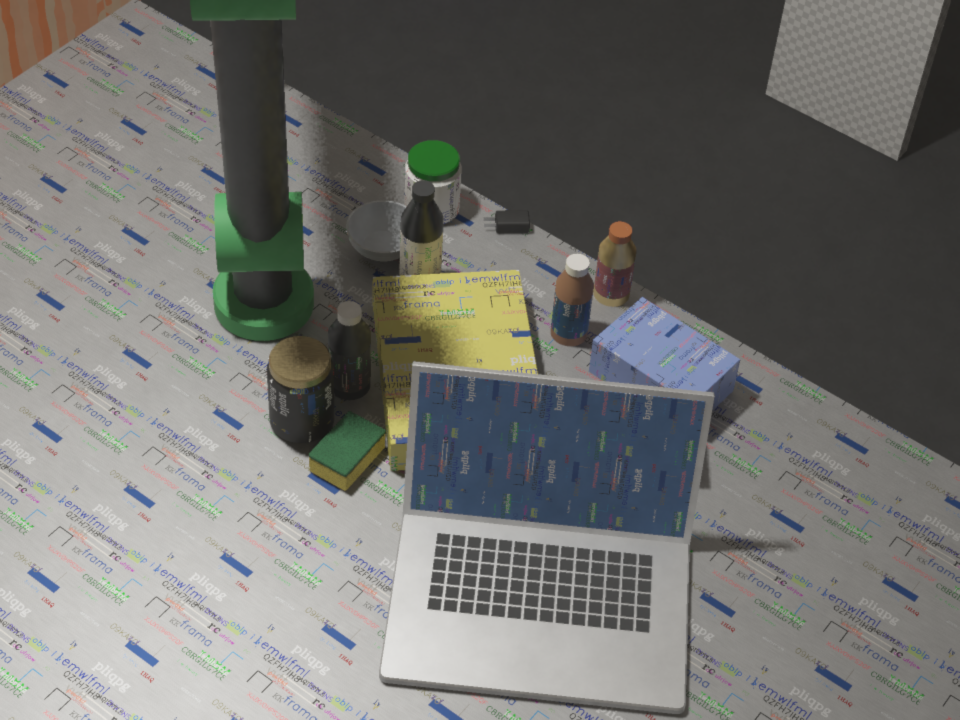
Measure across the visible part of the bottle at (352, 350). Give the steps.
Real size ≈ 5.2 cm
Opposite edges: (329, 350), (370, 350)
Size in pixels = 370 − 329 = 41 px
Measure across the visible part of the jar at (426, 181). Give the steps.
Real size ≈ 7.6 cm
Opposite edges: (405, 180), (460, 183)
Size in pixels = √((460 − 405)² + (183 − 180)²) = 55 px
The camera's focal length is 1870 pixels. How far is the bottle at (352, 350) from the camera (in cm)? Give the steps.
Distance from the camera = focal length × real size / size in pixels = 1870 × 5.2 / 41 = 237.2 cm
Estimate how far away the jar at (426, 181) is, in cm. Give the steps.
Distance from the camera = focal length × real size / size in pixels = 1870 × 7.6 / 55 = 258.4 cm
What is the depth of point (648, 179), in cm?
371.9
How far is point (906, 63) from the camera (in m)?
3.62
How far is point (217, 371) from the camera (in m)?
2.45
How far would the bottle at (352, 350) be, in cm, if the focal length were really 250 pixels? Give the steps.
Distance from the camera = focal length × real size / size in pixels = 250 × 5.2 / 41 = 31.7 cm
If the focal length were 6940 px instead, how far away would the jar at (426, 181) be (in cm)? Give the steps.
Distance from the camera = focal length × real size / size in pixels = 6940 × 7.6 / 55 = 959.0 cm
